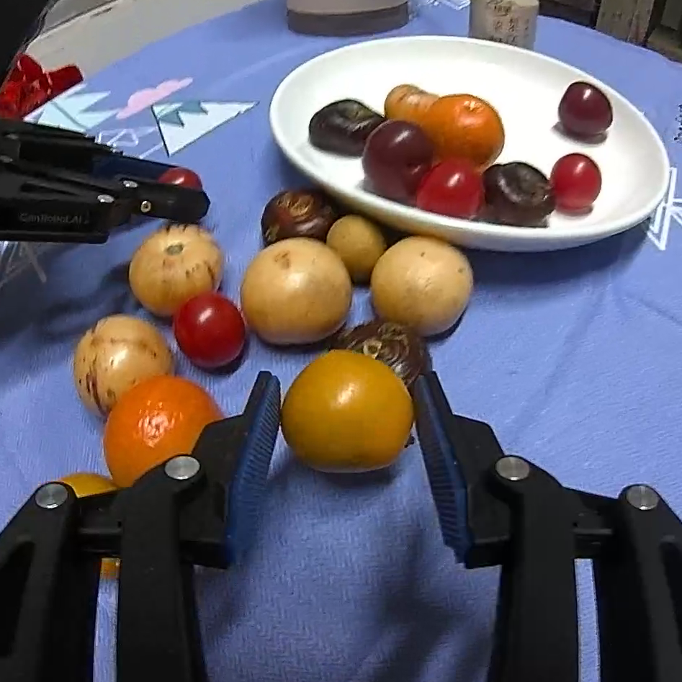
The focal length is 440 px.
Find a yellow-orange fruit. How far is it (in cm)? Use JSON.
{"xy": [347, 419], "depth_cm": 10.9}
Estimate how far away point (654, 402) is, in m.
0.149
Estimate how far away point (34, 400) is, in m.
0.167
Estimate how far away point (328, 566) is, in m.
0.123
